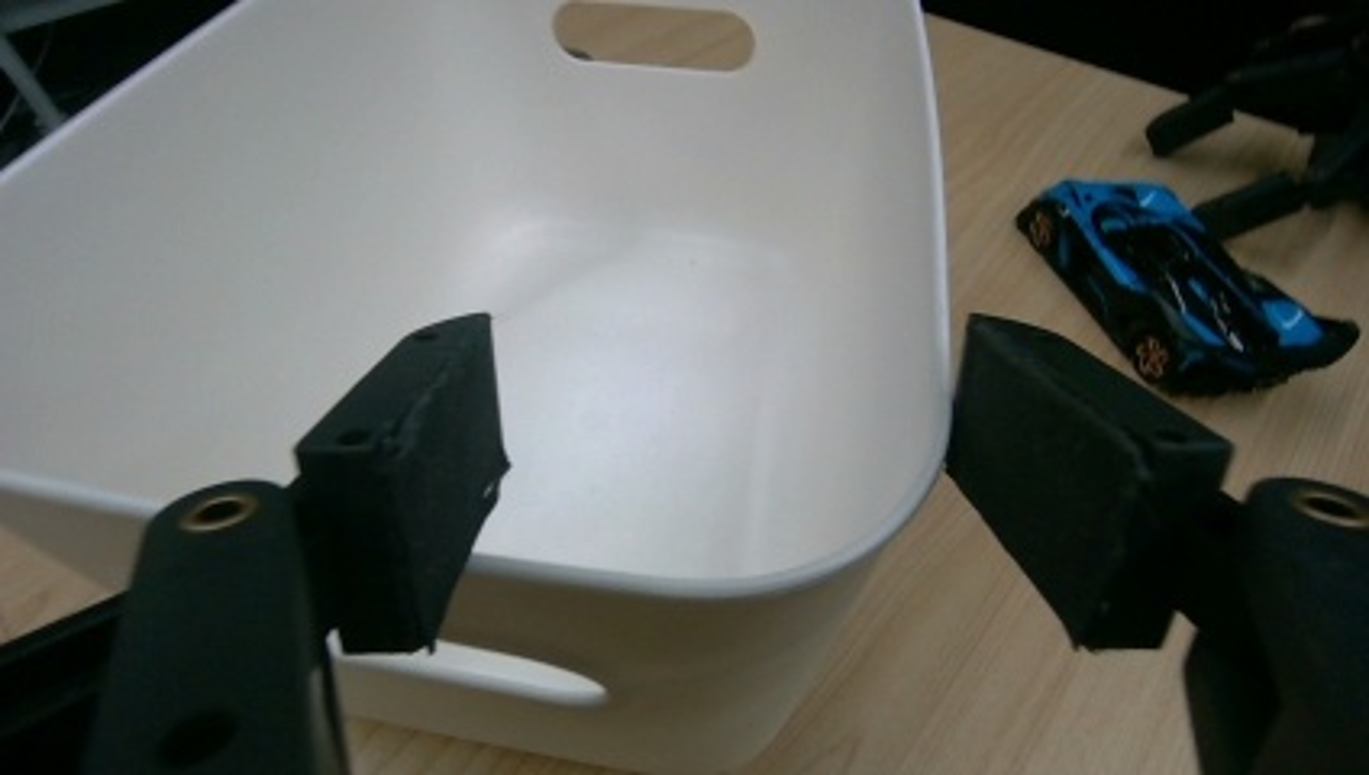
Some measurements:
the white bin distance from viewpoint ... 265 mm
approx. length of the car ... 131 mm
